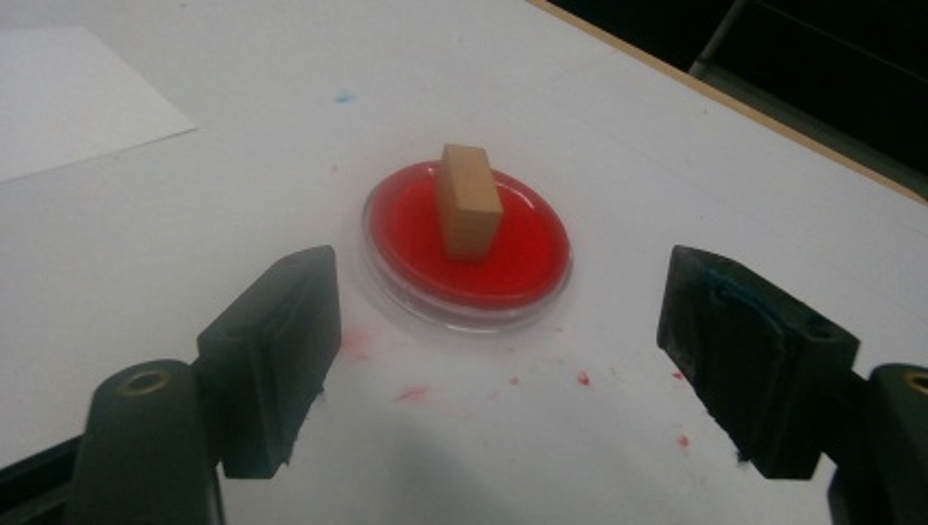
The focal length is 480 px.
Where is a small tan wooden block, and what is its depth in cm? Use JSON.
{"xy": [469, 195], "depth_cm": 14.9}
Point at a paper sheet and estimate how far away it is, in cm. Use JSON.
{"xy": [82, 110], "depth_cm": 18.7}
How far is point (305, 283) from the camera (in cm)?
8.4
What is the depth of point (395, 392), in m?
0.14
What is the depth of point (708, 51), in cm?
143.3
